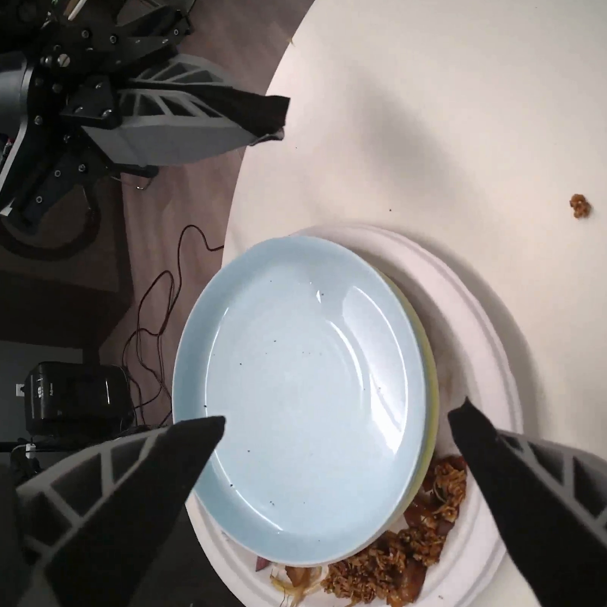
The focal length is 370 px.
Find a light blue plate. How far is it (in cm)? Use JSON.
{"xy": [300, 347], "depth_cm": 23.5}
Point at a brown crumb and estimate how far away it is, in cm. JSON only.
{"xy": [580, 206], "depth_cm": 16.4}
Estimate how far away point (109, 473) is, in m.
0.072
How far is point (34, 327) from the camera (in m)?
1.913
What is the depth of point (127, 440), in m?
0.083
